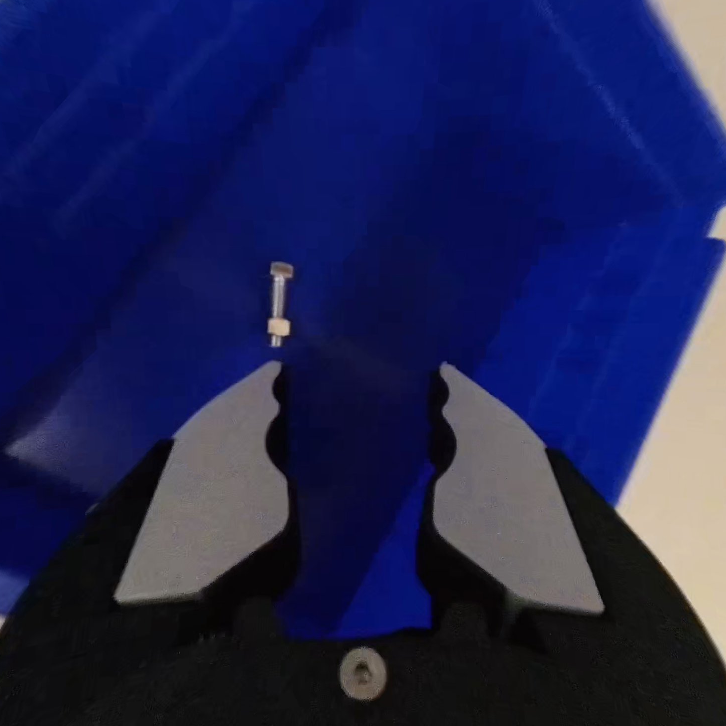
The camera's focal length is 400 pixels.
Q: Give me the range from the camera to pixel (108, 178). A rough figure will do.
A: about 13 cm
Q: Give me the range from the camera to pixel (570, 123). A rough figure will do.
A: about 20 cm
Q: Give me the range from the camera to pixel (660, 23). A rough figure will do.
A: about 16 cm
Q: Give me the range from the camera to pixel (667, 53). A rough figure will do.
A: about 16 cm
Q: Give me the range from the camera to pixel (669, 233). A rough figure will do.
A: about 20 cm
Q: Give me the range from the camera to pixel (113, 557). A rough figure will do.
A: about 6 cm
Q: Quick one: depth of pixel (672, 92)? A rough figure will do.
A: about 17 cm
